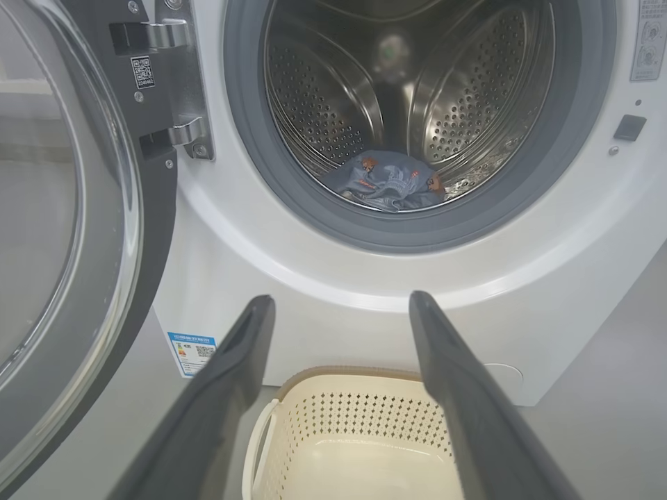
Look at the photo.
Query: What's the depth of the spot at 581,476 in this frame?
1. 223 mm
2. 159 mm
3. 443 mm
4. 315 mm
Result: 3
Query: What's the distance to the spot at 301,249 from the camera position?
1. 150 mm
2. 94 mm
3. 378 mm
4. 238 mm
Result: 3
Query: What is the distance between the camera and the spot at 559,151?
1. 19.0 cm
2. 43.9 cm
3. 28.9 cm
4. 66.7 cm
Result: 3
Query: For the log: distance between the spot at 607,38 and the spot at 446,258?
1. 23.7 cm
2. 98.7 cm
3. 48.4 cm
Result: 1
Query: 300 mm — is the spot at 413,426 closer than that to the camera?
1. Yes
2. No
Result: 2
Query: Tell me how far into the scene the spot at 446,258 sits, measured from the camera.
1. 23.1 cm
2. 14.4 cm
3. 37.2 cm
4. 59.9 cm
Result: 3
